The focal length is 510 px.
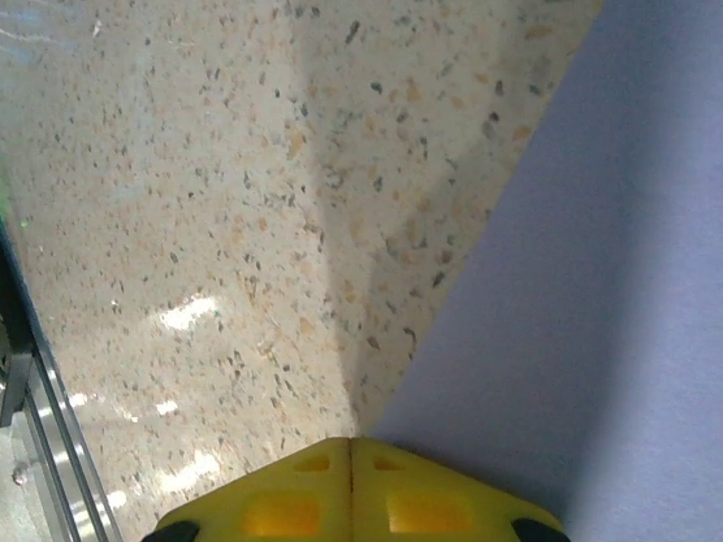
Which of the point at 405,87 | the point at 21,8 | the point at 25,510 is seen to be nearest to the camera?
the point at 405,87

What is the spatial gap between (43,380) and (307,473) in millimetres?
219

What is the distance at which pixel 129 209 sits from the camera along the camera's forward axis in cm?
16.3

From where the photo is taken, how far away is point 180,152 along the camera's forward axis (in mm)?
139

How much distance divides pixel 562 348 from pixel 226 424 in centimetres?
9.2

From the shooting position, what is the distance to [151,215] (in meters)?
0.153

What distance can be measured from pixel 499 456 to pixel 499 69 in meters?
0.056

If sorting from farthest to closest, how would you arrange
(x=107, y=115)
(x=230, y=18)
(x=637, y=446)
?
(x=107, y=115), (x=230, y=18), (x=637, y=446)

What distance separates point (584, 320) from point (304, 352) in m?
0.059

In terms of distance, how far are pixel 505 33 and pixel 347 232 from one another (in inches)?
1.67

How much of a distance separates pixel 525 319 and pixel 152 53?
13.4cm

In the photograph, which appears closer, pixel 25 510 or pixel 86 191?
pixel 86 191

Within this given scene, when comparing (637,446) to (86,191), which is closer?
(637,446)

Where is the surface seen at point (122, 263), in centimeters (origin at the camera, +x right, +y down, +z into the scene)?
(-8.0, -0.3, 16.8)

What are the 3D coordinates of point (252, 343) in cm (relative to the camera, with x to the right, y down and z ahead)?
(-2.6, 1.7, 12.0)

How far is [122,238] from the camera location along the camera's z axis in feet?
0.550

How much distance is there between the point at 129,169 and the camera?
0.532 feet

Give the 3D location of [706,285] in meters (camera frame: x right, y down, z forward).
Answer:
(0.037, 0.002, 0.056)

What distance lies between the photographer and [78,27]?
18.7cm

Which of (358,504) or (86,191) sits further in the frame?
(86,191)

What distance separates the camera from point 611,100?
2.46 inches

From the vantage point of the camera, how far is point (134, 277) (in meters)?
0.163

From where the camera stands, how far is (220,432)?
13.1 centimetres
